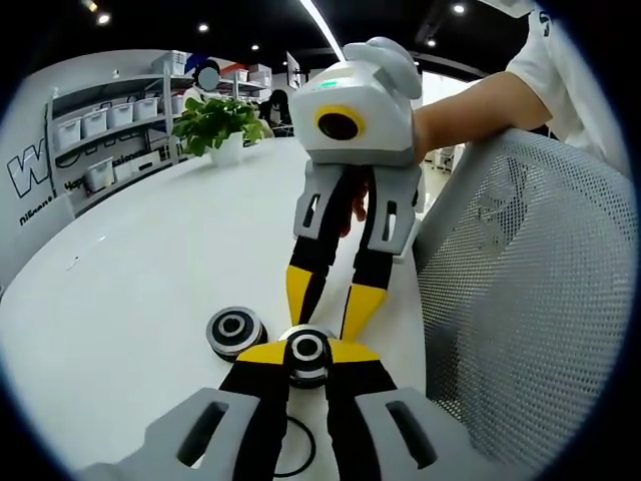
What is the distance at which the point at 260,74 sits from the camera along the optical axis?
320.2 cm

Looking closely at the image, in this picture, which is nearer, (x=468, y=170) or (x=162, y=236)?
(x=468, y=170)

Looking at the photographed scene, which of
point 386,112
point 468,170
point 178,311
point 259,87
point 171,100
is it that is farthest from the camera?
point 259,87

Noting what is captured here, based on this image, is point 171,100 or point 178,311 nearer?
point 178,311

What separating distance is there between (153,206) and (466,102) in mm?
628

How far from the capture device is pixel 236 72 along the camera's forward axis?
2490 mm

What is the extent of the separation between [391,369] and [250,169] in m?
0.643

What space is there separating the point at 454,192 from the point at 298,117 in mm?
204

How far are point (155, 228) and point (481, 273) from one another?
1.532 ft

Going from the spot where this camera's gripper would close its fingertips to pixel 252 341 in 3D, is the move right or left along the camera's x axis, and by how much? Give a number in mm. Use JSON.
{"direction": "left", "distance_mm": 45}

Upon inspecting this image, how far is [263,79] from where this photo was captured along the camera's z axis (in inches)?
129.65

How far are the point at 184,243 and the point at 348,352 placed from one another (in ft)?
0.886

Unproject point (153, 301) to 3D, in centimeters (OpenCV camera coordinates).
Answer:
(-16.9, 6.0, 16.7)

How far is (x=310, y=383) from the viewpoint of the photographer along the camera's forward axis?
4.25 inches

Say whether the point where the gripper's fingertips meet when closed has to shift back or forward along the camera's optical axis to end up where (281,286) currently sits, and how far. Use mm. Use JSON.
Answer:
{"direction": "forward", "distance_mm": 79}

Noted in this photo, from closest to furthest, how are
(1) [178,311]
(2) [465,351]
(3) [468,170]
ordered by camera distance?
(2) [465,351] < (1) [178,311] < (3) [468,170]

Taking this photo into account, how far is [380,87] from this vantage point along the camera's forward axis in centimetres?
8.2

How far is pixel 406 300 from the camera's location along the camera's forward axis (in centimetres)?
17.4

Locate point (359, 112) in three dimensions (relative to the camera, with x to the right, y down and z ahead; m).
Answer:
(0.022, -0.067, 0.092)

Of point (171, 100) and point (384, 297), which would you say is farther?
point (171, 100)

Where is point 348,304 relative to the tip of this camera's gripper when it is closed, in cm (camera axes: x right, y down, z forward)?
(1.6, -2.1, 1.1)

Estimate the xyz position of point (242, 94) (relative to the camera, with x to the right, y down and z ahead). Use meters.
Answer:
(-1.482, -3.005, 3.310)

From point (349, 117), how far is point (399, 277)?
0.158 m

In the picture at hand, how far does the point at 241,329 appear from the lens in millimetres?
128

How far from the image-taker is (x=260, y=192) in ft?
1.367

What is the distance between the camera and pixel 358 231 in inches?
10.89

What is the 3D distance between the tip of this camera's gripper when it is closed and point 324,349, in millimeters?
6
